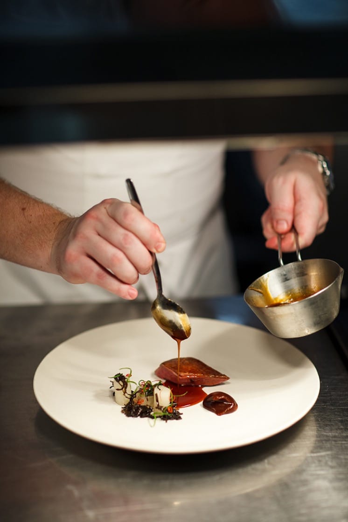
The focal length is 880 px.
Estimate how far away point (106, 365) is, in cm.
92.1
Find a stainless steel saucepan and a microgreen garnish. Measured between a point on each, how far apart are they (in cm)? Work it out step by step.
Stainless steel saucepan: at (297, 296), depth ≈ 94.5 cm
Microgreen garnish: at (144, 398), depth ≈ 84.3 cm
Offset across the image ≈ 18.6 cm
Depth offset = 94.5 − 84.3 = 10.2 cm
Straight-line distance = √(offset across the image² + depth offset²) = √(18.6² + 10.2²) = 21.2 cm
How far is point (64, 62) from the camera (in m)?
1.366
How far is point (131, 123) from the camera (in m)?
1.480
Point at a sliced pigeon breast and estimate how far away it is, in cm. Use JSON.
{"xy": [190, 373], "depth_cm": 87.7}
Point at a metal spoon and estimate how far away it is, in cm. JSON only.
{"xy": [162, 304], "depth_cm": 90.2}
